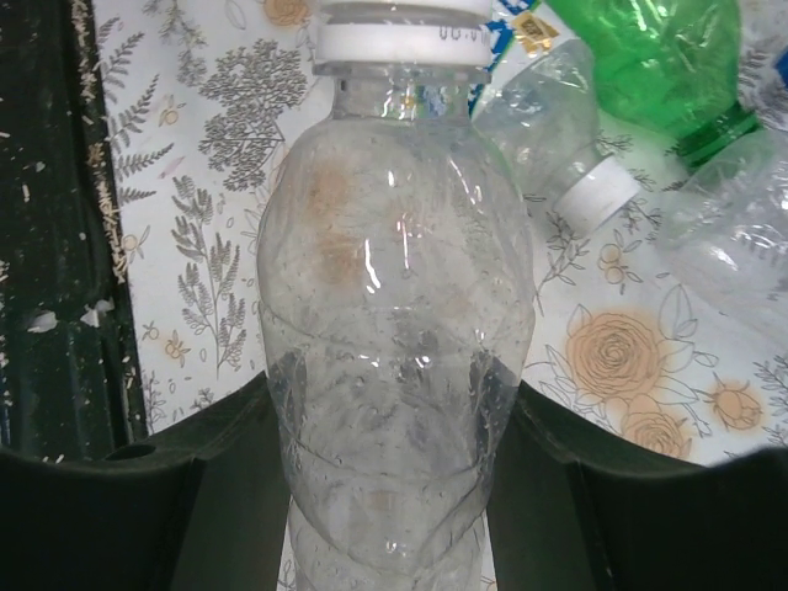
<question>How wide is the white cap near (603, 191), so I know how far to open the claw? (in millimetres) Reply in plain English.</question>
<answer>The real width of the white cap near (603, 191) is roughly 17 millimetres.</answer>
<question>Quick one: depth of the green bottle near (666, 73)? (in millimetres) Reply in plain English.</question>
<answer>In this image, the depth of the green bottle near (666, 73) is roughly 194 millimetres.</answer>
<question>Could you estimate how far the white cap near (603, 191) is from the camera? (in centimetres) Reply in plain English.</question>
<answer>The white cap near (603, 191) appears at a camera distance of 18.4 centimetres.</answer>
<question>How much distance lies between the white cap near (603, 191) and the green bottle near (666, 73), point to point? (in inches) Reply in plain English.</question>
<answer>Measured point to point, the white cap near (603, 191) and the green bottle near (666, 73) are 2.3 inches apart.</answer>
